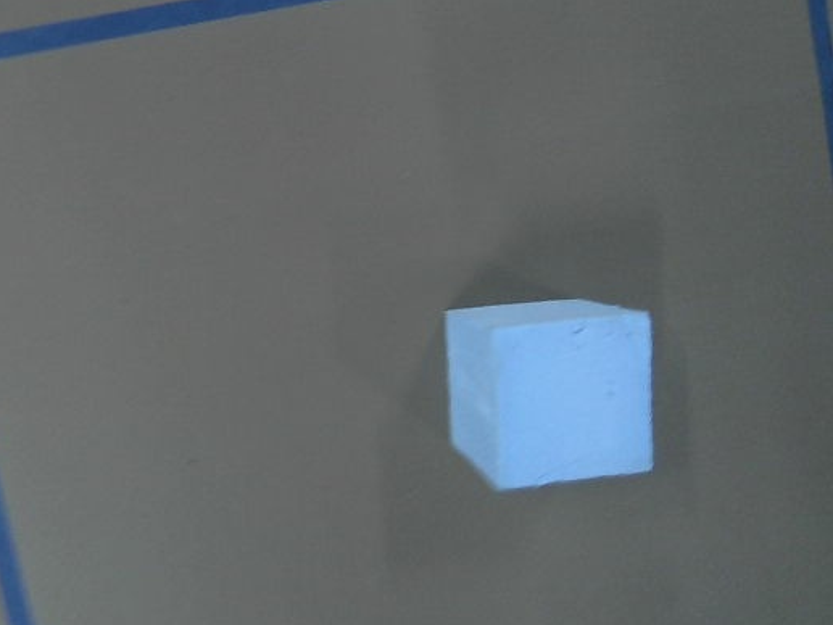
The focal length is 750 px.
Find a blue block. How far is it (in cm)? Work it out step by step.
Pixel: (550, 377)
Edges: (451, 398), (650, 389)
Apparent span = sqrt((650 - 451)^2 + (398 - 389)^2) = 199 px
Actual span: about 8.0 cm
Depth = focal length * actual span / apparent span = 750 * 8.0 / 199 = 30.2 cm
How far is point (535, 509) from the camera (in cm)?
34.7
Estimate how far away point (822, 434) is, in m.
0.359
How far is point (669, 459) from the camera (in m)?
0.352
